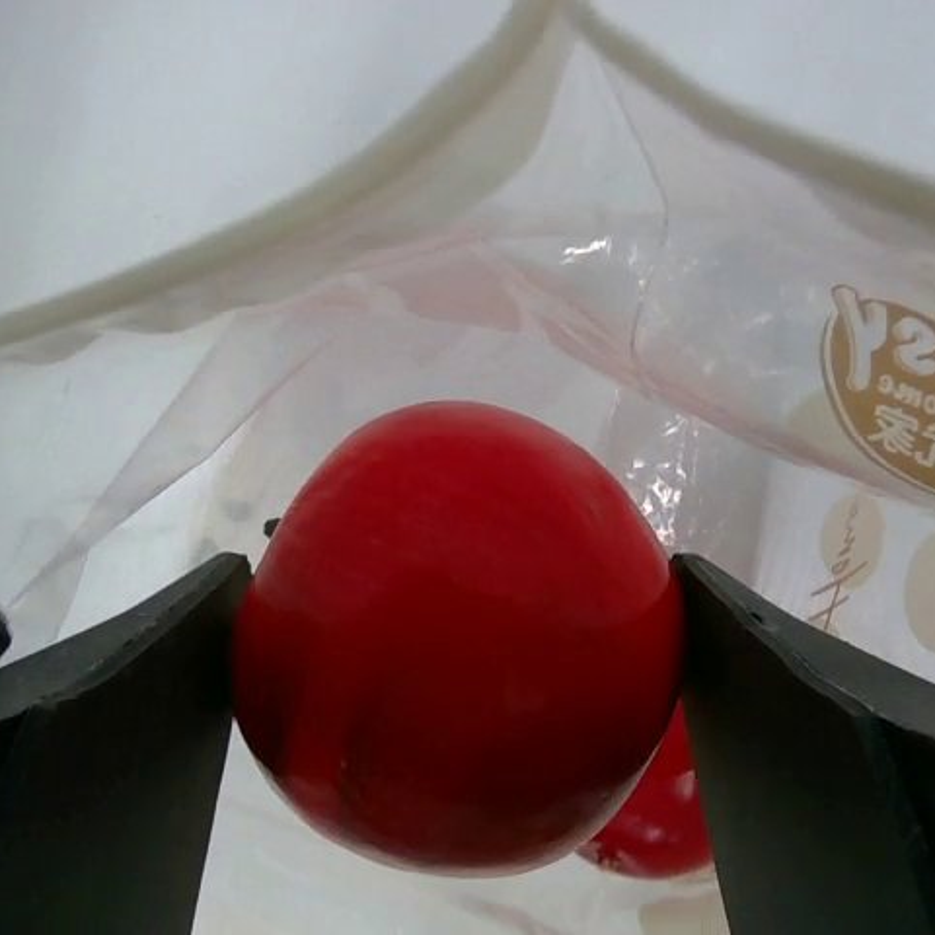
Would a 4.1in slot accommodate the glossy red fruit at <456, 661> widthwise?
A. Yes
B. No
A

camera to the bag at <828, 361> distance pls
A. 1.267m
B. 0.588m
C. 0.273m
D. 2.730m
C

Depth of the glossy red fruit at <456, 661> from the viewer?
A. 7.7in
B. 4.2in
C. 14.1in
B

